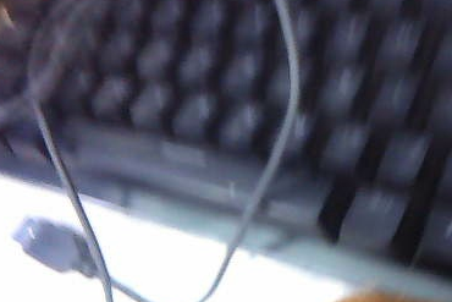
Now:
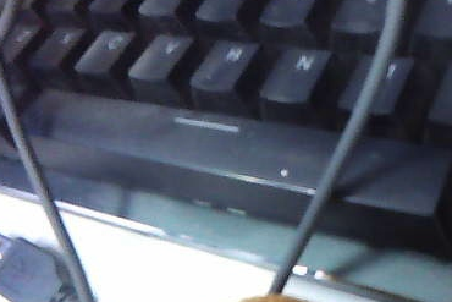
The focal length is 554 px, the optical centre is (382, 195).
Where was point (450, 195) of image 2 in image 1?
[329, 206]
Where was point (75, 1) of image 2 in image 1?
[88, 49]
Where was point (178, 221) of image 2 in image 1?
[164, 212]
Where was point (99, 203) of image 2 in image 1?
[109, 196]
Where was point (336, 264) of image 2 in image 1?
[267, 244]
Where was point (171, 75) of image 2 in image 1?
[158, 112]
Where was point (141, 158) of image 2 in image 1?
[139, 171]
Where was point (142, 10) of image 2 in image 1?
[139, 62]
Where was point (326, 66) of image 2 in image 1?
[262, 118]
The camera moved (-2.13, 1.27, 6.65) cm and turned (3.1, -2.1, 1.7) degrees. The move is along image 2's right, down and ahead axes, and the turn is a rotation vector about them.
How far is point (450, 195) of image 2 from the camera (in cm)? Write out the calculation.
In image 1: (329, 206)
Lens distortion: small
Corrected for the turn = (329, 206) rotated by (-3.1, 2.1, -1.7) degrees = (350, 237)
Parallax in x = 350 - 450 = -100 px
Pixels from centre = 350 - 382 = -32 px
Depth = (focal length * move right - pixels from centre * move ahead) / parallax = (554 * (-2.13) - (-32) * 6.65) / (-100) = (-1180.02 - (-212.8)) / (-100) = -967.22 / (-100) = 9.7 cm
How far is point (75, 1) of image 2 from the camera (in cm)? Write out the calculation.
In image 1: (88, 49)
Lens distortion: small
Corrected for the turn = (88, 49) rotated by (-3.1, 2.1, -1.7) degrees = (113, 91)
Parallax in y = 91 - 1 = 90 px
Pixels from centre = 91 - 195 = -104 px
Depth = (focal length * move down - pixels from centre * move ahead) / parallax = (554 * 1.27 - (-104) * 6.65) / 90 = (703.58 - (-691.6)) / 90 = 1395.18 / 90 = 15.5 cm
